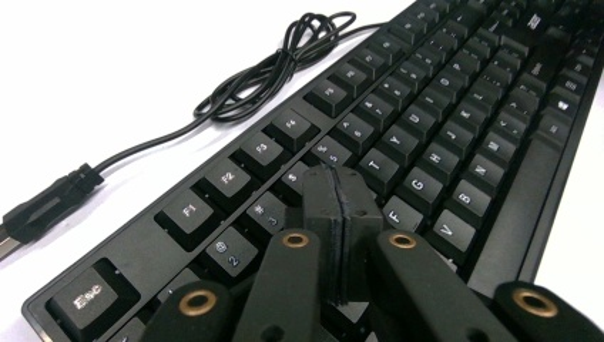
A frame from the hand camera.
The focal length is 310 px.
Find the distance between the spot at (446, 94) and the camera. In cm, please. 16.5 cm
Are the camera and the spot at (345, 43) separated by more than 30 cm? no
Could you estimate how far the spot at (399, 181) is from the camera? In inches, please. 5.3 in
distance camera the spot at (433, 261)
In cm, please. 6.2 cm
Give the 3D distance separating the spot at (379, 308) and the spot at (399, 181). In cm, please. 7.4 cm
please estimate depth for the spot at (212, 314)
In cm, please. 5.1 cm
